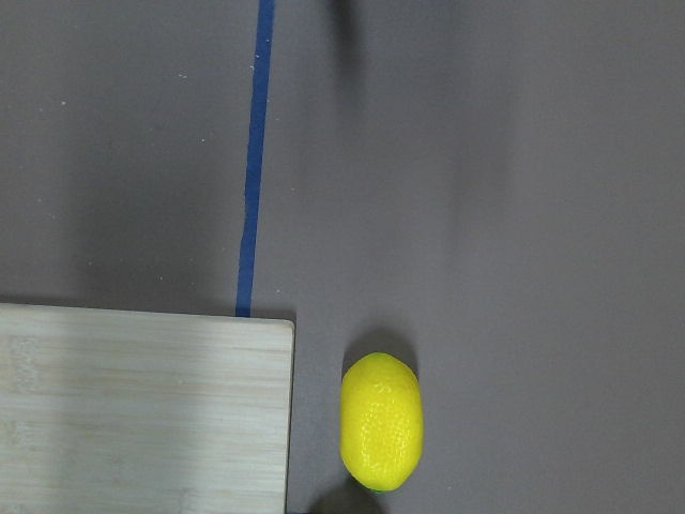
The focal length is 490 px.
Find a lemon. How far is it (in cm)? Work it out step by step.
Pixel: (381, 412)
Edges: (382, 352), (382, 490)
Size in pixels = 490 - 352 = 138 px
Real size: about 8.3 cm
Depth = focal length * real size / size in pixels = 490 * 8.3 / 138 = 29.5 cm
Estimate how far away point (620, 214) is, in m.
0.33
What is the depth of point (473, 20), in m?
0.32
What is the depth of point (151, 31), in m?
0.31
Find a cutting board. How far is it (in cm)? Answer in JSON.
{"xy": [134, 412], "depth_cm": 32.0}
